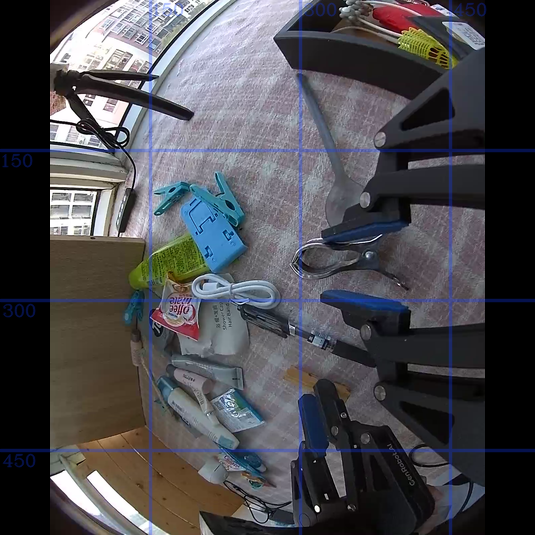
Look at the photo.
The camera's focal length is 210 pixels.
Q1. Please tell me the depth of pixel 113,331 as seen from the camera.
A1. Measured from the camera, pixel 113,331 is 23.1 cm away.

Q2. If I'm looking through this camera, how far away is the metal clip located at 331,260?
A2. The picture puts the metal clip located at 331,260 at a depth of 14.5 cm.

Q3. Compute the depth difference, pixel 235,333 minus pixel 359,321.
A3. The distance from the camera to pixel 235,333 exceeds that to pixel 359,321 by 9.0 cm.

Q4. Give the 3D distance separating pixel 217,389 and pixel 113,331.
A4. The estimated distance from pixel 113,331 to pixel 217,389 is 18.2 cm.

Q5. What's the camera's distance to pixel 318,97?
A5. Pixel 318,97 sits 12.9 cm from the camera.

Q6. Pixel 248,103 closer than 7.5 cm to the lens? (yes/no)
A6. No

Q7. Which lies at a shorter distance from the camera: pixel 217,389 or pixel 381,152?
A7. Looking at pixel 217,389 and pixel 381,152, the camera sits closer to pixel 381,152.

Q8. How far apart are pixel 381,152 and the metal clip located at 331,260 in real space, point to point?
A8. The estimated distance from the metal clip located at 331,260 to pixel 381,152 is 8.8 cm.

